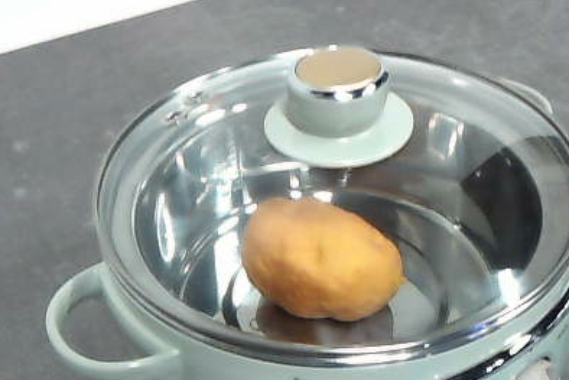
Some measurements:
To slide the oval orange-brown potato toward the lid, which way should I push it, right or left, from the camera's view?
right
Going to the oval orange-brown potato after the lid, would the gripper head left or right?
left
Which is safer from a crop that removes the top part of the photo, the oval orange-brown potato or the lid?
the oval orange-brown potato
